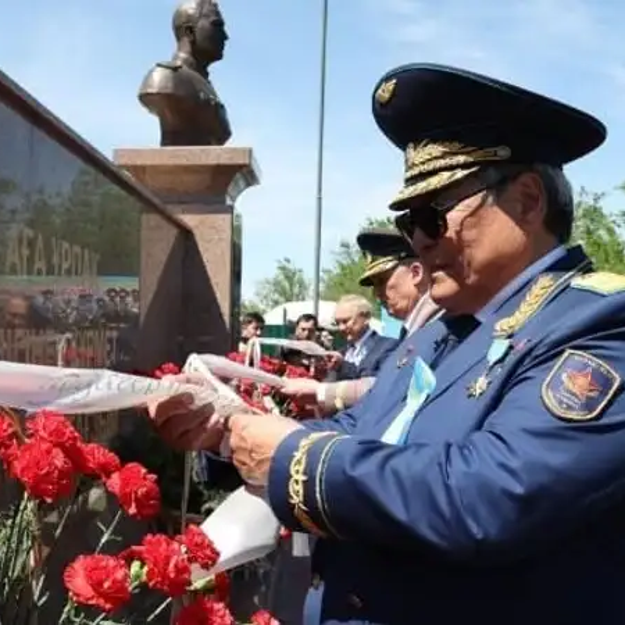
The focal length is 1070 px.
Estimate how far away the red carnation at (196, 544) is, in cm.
192.0
